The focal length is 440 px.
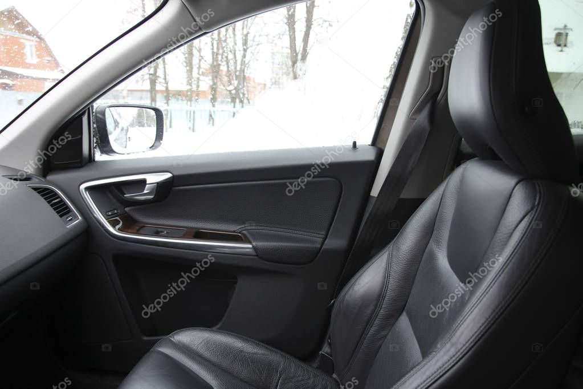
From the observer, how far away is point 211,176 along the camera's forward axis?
1.82 meters

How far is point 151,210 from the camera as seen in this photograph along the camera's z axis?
1.84 m

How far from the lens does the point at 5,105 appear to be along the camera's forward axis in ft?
5.11

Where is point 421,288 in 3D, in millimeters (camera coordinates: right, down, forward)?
(333, 241, 1134)

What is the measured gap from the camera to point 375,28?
185cm

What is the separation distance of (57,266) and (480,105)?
1384mm

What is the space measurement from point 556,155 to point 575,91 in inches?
32.6

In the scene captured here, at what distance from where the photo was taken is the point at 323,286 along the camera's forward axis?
5.96ft

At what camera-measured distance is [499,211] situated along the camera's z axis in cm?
90

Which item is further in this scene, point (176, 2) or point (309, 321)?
point (309, 321)

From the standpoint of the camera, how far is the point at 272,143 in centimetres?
196

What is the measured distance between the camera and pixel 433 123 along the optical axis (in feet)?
5.52

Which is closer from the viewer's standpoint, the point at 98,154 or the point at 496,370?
the point at 496,370

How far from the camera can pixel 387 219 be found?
169 cm

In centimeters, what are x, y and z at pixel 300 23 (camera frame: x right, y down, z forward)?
(4, -71, 184)

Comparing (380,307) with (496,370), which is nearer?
(496,370)

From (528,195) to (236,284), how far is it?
126cm

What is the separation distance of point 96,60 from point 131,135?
1.51 feet

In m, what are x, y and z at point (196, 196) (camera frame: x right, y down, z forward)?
(-0.39, 0.01, 1.83)

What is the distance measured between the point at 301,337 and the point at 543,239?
1.24m

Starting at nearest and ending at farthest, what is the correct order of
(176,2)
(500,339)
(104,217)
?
(500,339) < (176,2) < (104,217)

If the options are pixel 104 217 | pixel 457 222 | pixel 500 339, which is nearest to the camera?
pixel 500 339

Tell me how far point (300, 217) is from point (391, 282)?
2.22ft
